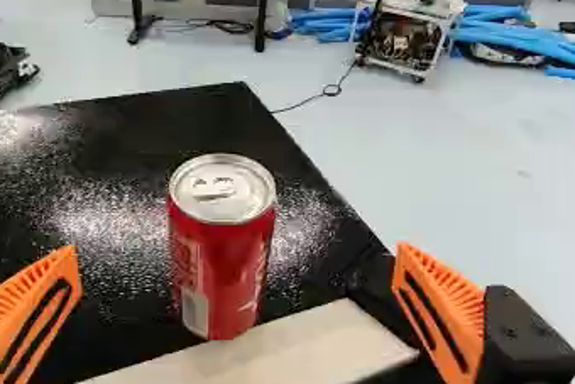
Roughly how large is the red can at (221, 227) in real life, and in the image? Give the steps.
Physical size: about 11.1 cm
Opposite edges: (221, 154), (221, 339)
Size in the image = 339 - 154 = 185 px
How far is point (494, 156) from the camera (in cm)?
193.3
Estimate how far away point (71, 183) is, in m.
0.354
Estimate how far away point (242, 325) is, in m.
0.243
